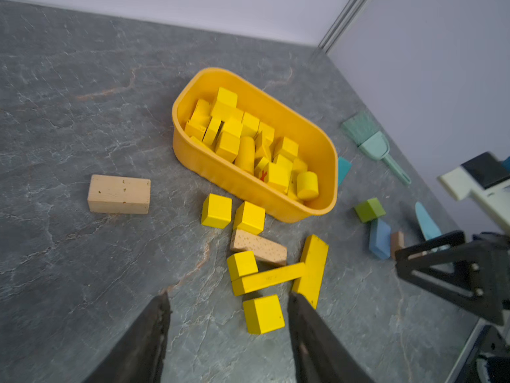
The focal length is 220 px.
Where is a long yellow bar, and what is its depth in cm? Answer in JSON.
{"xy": [252, 282], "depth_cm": 24.3}
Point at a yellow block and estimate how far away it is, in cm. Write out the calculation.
Location: (263, 310)
Endpoints: (246, 319), (282, 310)
Apparent size = √((282 - 246)² + (319 - 310)²) = 37 px
Real size ≈ 4.0 cm
Distance from the camera = focal length × real size / apparent size = 220 × 4.0 / 37 = 23.8 cm
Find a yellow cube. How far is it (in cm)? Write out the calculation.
Location: (217, 205)
Endpoints: (214, 227), (220, 196)
Apparent size = √((220 - 214)² + (227 - 196)²) = 32 px
Real size ≈ 3.8 cm
Distance from the camera = focal length × real size / apparent size = 220 × 3.8 / 32 = 26.1 cm
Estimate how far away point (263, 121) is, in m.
0.39
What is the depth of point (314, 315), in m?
0.08
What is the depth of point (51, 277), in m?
0.21
